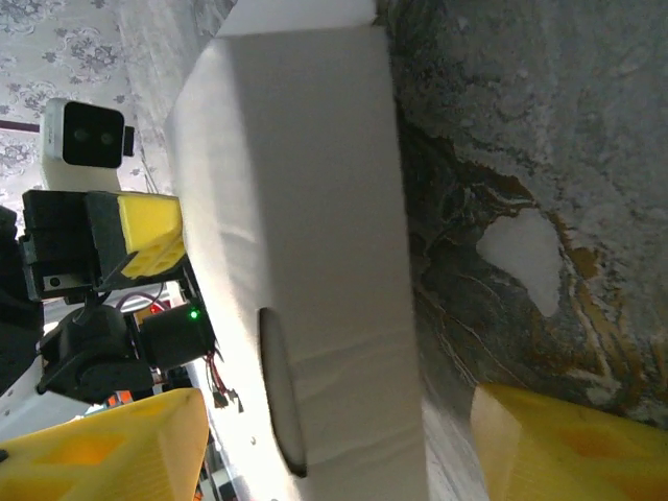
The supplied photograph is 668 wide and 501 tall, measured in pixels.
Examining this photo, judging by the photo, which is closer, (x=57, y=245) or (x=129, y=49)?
(x=57, y=245)

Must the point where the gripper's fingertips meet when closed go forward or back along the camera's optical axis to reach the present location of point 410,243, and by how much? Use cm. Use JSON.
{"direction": "forward", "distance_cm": 1.9}

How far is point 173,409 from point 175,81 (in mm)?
280

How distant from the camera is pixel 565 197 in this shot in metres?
0.072

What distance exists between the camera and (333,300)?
0.085m

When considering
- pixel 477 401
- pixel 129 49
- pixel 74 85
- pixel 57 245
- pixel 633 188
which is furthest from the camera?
pixel 74 85

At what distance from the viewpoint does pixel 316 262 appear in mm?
83

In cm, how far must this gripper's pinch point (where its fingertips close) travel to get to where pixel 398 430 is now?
1.7

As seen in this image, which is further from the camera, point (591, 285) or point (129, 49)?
point (129, 49)

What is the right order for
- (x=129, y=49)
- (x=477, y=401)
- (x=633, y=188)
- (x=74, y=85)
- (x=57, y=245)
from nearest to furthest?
(x=633, y=188) → (x=477, y=401) → (x=57, y=245) → (x=129, y=49) → (x=74, y=85)

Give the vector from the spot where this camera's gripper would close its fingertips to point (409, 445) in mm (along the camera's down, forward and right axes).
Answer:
(12, 6, 17)

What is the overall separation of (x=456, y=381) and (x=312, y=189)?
6.9cm

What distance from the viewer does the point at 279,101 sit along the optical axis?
7.6 centimetres

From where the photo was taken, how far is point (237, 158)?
81 millimetres

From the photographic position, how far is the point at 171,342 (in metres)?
0.408

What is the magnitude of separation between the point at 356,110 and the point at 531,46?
32 millimetres

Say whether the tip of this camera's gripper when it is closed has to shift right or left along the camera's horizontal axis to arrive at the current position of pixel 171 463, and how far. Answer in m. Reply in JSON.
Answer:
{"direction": "left", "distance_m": 0.032}

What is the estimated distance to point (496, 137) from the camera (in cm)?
8.0

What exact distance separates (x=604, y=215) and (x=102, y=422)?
0.095m

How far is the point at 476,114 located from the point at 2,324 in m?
0.359

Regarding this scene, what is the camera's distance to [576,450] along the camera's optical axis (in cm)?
7.0

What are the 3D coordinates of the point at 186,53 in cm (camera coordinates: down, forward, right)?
(-12.4, 25.4, -9.4)

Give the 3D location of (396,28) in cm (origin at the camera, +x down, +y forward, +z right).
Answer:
(-5.2, 9.5, 1.4)

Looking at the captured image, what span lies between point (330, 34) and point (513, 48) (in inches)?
1.31

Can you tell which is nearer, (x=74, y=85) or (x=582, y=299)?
(x=582, y=299)

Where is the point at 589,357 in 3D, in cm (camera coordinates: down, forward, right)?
(2.0, 7.6, 4.8)

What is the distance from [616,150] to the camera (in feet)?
0.205
